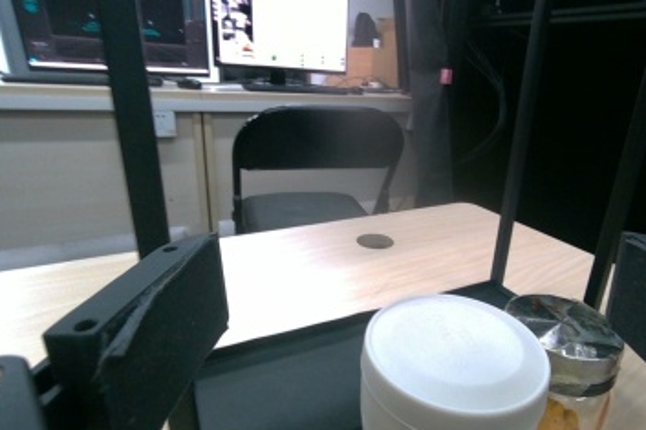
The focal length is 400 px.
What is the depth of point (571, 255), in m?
0.563
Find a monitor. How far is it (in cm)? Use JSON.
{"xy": [282, 37], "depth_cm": 175.6}
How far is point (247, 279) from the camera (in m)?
0.452
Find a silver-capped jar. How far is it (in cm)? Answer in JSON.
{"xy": [581, 343], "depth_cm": 19.4}
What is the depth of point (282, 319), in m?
0.385
